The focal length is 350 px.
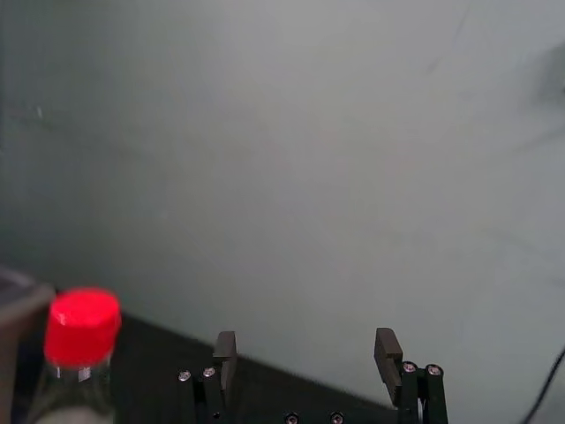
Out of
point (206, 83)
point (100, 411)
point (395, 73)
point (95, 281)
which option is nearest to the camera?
point (100, 411)

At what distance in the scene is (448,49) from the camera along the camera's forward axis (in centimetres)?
57.1

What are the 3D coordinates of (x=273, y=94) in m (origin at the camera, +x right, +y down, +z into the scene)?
(-0.016, -0.218, 0.643)

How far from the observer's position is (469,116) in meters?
0.593

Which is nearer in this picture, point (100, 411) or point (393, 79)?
point (100, 411)

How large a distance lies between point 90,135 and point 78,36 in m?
0.191

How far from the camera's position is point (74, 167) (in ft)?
2.461

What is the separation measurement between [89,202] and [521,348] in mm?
944

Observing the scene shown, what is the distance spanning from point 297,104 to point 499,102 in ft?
1.126

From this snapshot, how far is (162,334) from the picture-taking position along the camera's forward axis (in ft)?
1.361

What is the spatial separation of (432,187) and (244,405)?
1.601ft

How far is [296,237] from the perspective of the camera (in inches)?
27.56

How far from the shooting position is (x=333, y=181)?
66.2 centimetres

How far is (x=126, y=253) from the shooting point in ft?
2.545

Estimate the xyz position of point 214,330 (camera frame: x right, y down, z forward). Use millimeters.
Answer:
(-151, 266, 781)

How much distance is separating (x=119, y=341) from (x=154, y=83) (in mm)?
496

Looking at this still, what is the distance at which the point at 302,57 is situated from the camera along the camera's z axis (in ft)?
2.028

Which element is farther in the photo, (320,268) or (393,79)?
(320,268)

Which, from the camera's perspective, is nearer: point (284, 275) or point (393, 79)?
point (393, 79)

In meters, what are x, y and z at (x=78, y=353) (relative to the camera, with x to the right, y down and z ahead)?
(-0.095, 0.066, 0.161)

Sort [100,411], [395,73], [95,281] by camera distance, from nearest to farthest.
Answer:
[100,411], [395,73], [95,281]

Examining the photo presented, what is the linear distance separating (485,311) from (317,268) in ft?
1.105

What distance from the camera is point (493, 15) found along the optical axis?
546 millimetres
